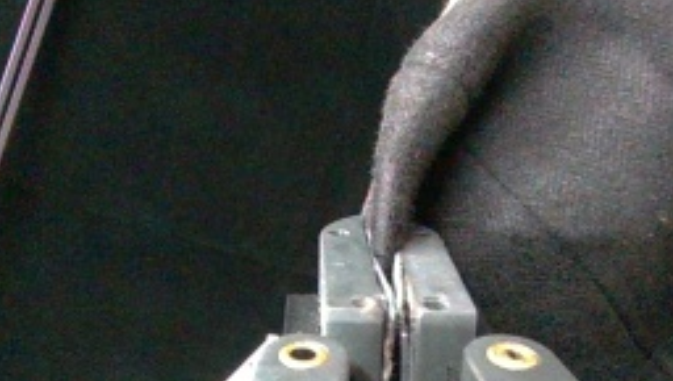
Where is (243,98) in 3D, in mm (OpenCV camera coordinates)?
(-202, -197, 1243)

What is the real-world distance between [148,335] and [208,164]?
40.8 cm

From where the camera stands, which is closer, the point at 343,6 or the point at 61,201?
the point at 61,201

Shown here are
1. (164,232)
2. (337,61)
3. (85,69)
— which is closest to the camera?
(85,69)

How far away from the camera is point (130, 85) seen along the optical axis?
1.140 meters

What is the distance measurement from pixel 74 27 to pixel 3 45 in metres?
0.127

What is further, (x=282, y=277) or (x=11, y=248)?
(x=282, y=277)

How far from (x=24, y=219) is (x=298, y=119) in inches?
23.67

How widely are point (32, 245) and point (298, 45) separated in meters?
0.689

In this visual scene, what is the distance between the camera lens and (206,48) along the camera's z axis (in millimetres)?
1190

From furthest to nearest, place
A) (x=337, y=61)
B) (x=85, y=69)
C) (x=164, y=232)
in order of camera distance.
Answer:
(x=337, y=61), (x=164, y=232), (x=85, y=69)

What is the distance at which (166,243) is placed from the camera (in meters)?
1.234

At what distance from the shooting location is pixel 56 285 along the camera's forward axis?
1150 mm

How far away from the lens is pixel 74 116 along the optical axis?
3.630ft

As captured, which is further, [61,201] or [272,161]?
[272,161]

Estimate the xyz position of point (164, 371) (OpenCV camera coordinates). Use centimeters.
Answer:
(-39.9, 42.0, 128.9)

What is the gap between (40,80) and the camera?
1.068 metres

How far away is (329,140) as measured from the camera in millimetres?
1348

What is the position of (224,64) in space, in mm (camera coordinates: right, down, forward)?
(-235, -263, 1212)

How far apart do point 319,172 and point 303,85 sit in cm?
20.3

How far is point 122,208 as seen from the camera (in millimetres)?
1179

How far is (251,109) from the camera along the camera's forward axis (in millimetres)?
1255

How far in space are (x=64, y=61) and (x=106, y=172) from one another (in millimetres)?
222
